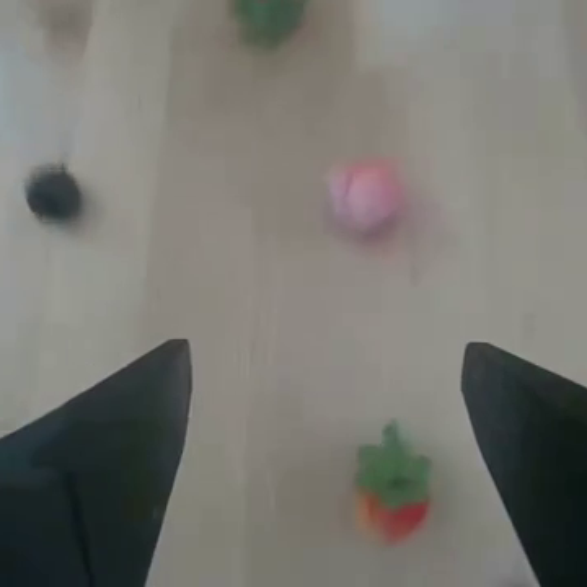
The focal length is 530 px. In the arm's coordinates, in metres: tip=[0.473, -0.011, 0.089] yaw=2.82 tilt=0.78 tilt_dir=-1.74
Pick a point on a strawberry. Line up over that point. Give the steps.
Strawberry: at (392, 467)
Going straight down, the gripper lands at: (343, 445)
Offset right in the image ≈ 0.017 m
Offset up in the image ≈ -0.009 m
Image right, in the arm's axes = (cos(yaw), sin(yaw)) = (cos(2.82), sin(2.82)) = (-0.949, 0.316)
Image up, in the arm's axes = (-sin(yaw), cos(yaw)) = (-0.316, -0.949)
Move = offset right × image right + offset up × image up = 0.017 × (-0.949, 0.316) + (-0.009) × (-0.316, -0.949) = (-0.013, 0.014) m
New position = tip + move = (0.473, -0.011) + (-0.013, 0.014) = (0.460, 0.003) m
Distance to move = √((-0.013)² + 0.014²) = 0.019 m
Lined up before the move (within 0.02 m)? 0.019 < 0.02, so yes
